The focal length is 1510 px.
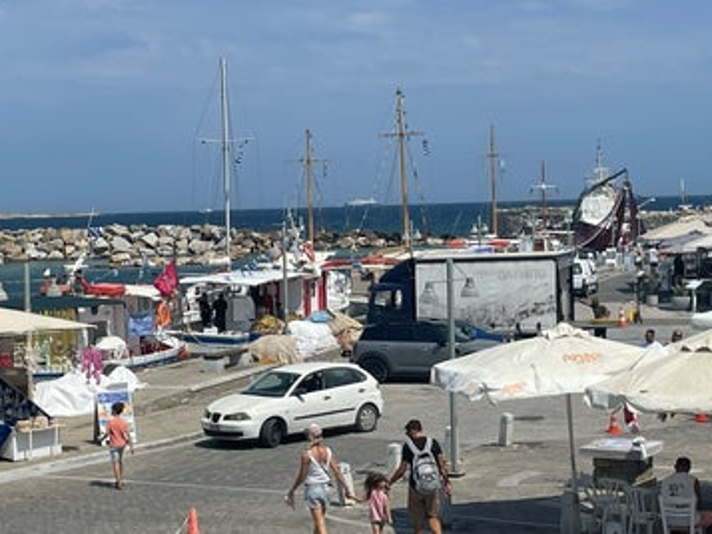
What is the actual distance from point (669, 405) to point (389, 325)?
19.1 m

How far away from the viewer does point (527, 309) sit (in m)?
37.5

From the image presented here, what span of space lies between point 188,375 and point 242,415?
421 inches

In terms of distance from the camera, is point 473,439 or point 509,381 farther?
point 473,439

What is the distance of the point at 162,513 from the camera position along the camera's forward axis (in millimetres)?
18392

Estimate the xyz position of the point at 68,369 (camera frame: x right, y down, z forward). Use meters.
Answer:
(-5.74, 2.05, 30.13)

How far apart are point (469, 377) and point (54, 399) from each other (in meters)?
13.2

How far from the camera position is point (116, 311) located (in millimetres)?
37456

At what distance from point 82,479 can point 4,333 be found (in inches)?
110

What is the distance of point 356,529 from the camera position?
16986mm

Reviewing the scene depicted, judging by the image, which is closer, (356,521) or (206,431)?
(356,521)

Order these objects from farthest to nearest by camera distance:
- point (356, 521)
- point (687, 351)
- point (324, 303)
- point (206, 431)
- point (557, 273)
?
point (324, 303) > point (557, 273) > point (206, 431) > point (356, 521) > point (687, 351)

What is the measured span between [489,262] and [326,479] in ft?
73.8

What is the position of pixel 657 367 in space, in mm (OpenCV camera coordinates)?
(2777, 929, 13968)

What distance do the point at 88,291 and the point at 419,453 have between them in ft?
89.3

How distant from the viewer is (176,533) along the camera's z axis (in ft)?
55.4

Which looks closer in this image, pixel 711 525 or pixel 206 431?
pixel 711 525

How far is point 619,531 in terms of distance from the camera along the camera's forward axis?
15.2 metres

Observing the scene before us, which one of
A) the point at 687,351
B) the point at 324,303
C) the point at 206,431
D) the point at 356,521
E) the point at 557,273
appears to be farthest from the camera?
the point at 324,303

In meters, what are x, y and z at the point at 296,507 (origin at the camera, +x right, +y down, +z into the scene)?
(-0.72, 2.90, 18.21)

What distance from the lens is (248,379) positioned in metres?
31.4

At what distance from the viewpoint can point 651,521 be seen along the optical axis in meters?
15.1

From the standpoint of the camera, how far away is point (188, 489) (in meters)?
20.1
